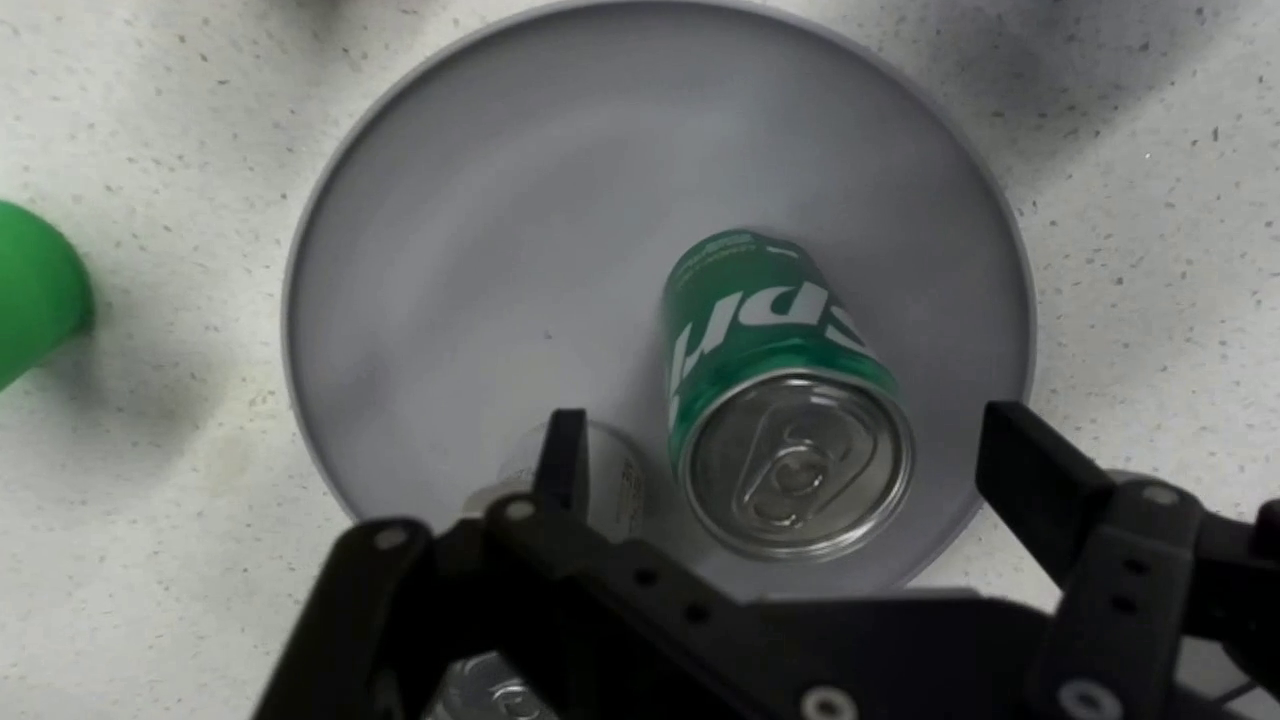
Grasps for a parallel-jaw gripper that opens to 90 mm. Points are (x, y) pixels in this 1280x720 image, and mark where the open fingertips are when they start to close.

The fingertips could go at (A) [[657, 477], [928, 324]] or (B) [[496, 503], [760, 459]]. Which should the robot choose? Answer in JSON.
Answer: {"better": "A", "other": "finger_hits_object"}

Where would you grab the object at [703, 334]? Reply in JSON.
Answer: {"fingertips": [[637, 436], [930, 371]]}

